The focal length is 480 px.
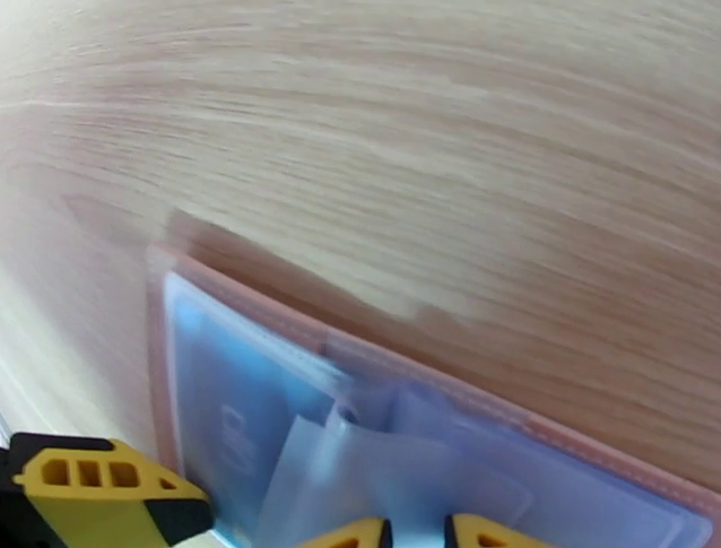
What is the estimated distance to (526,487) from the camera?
8.4 centimetres

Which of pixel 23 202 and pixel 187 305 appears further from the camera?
pixel 23 202

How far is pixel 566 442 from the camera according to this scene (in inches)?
3.15

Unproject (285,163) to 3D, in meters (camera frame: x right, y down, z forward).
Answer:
(-0.017, -0.024, 0.102)

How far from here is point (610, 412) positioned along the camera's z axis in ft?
0.246

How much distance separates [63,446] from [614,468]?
0.153m

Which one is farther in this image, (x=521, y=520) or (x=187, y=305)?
(x=187, y=305)

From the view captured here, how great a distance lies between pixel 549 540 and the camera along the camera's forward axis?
82 mm

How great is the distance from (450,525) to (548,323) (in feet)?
0.138

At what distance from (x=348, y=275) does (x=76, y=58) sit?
15.6cm

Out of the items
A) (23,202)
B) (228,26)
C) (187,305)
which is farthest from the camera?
(23,202)

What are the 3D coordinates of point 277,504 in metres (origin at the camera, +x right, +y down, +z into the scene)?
(-0.024, 0.061, 0.116)

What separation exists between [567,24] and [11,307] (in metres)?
0.310

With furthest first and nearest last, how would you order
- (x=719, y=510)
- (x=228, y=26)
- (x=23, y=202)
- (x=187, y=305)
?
(x=23, y=202)
(x=187, y=305)
(x=228, y=26)
(x=719, y=510)

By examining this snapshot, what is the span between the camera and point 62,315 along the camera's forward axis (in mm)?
181

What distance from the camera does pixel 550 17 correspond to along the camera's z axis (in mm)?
69

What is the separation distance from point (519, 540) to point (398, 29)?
0.321ft

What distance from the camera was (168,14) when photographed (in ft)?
0.383

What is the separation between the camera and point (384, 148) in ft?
0.294

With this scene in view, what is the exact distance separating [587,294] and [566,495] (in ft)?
0.134

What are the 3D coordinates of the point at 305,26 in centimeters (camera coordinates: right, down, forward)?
(-1.3, -5.5, 9.4)

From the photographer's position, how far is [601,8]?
0.209 ft
